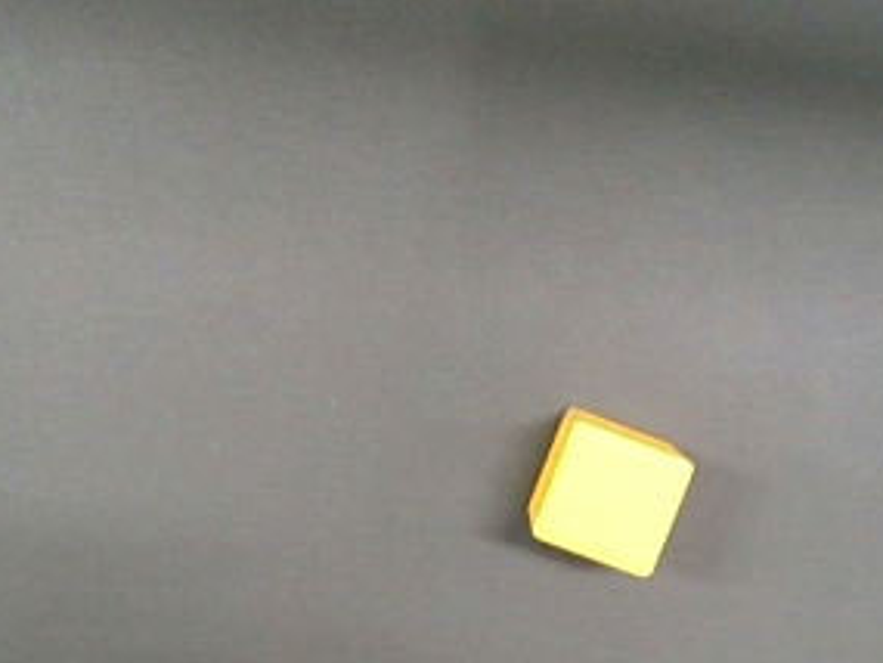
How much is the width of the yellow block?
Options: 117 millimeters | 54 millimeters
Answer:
54 millimeters
